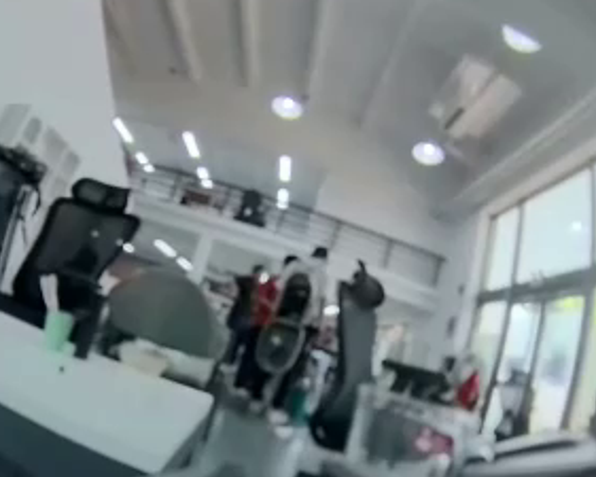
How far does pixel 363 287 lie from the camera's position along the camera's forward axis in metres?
1.390

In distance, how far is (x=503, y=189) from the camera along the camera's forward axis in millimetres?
5528

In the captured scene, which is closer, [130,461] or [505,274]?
[130,461]

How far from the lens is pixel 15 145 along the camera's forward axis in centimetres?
214.9

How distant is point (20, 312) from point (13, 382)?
1.088 meters

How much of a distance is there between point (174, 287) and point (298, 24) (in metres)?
6.068

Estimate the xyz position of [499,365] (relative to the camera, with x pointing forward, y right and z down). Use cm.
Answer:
(442.9, 329.0, 190.8)

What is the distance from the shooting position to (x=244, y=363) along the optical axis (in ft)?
8.719

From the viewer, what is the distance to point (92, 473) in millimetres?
304

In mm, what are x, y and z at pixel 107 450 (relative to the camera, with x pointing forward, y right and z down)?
(325, -259, 276)

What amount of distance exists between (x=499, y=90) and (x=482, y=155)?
1668 millimetres

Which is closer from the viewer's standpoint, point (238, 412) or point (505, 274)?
point (238, 412)

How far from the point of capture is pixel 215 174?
22.729 ft

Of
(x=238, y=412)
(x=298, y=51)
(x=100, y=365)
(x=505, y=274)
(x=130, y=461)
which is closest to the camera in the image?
(x=130, y=461)

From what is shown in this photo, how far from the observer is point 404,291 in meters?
6.416

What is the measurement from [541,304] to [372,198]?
382.6 cm

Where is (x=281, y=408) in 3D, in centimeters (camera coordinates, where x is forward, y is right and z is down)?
(250.7, -13.8, 146.5)

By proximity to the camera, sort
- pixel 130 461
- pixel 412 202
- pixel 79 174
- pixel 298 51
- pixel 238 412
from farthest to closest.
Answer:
pixel 412 202
pixel 298 51
pixel 79 174
pixel 238 412
pixel 130 461

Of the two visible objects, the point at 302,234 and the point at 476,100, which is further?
the point at 302,234

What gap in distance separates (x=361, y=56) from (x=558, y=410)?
20.798 feet

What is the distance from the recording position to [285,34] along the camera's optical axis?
5.762m

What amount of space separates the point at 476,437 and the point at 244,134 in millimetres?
7063

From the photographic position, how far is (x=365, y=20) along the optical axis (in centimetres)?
501.2
